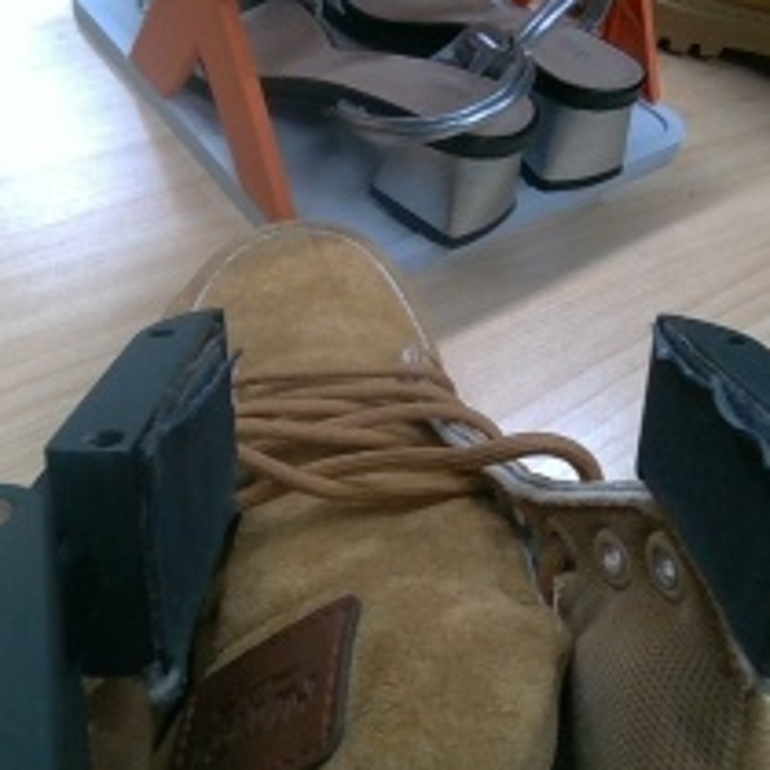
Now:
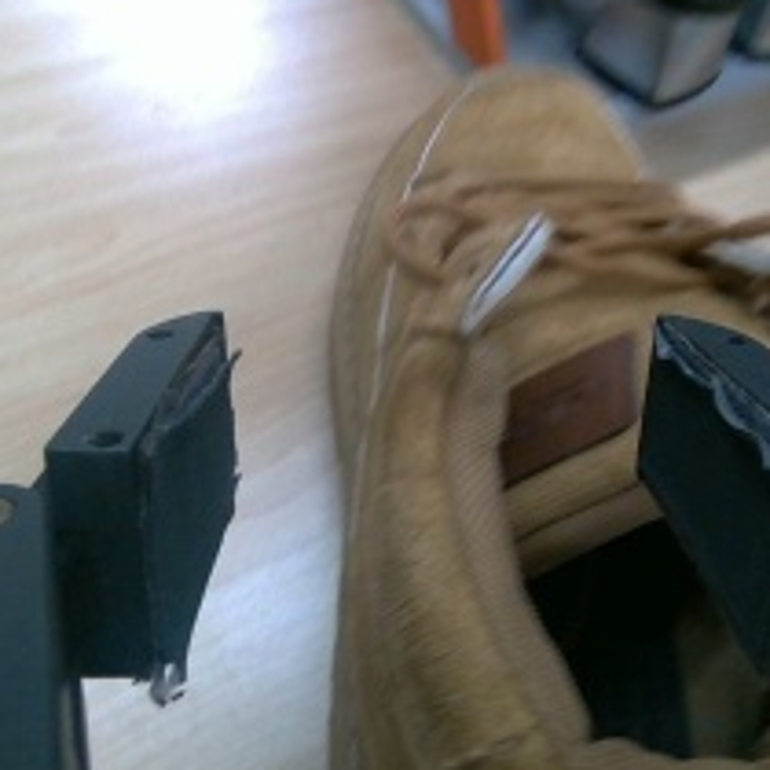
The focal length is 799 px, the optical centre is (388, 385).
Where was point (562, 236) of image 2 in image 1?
[311, 444]
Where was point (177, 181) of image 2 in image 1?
out of view
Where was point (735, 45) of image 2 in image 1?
[525, 176]
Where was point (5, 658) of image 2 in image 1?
on the gripper
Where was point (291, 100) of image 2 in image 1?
[64, 260]
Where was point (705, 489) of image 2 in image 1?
on the gripper
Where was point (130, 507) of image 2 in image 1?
on the gripper
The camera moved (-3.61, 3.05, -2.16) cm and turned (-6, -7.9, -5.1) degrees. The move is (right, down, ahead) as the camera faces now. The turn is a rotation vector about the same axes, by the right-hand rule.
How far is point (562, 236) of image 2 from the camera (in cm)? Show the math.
Match in image 1: (311, 444)
Lens distortion: small
Corrected for the turn = (311, 444) rotated by (6, 7.9, 5.1) degrees = (420, 358)
Parallax in x = 420 - 562 = -142 px
Pixels from centre = 420 - 388 = 32 px
Depth = (focal length × move right - pixels from centre × move ahead) / parallax = (799 × (-3.61) - 32 × (-2.16)) / (-142) = (-2884.39 - (-69.12)) / (-142) = -2815.27 / (-142) = 19.8 cm
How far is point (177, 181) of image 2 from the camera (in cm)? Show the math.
Match in image 1: out of view, so can't triangulate
Estimated depth ≈ 31.6 cm
